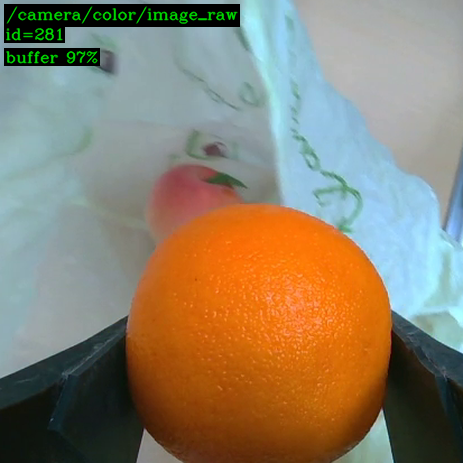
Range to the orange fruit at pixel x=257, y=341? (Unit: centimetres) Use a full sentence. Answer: The orange fruit at pixel x=257, y=341 is at a depth of 9.4 cm.
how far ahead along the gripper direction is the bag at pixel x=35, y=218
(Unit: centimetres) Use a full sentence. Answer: Moving straight along its axis, the tool tip reaches the level of the bag at pixel x=35, y=218 after 16.6 cm.
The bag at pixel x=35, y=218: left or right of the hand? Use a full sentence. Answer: To reach the bag at pixel x=35, y=218, the hand has to go left.
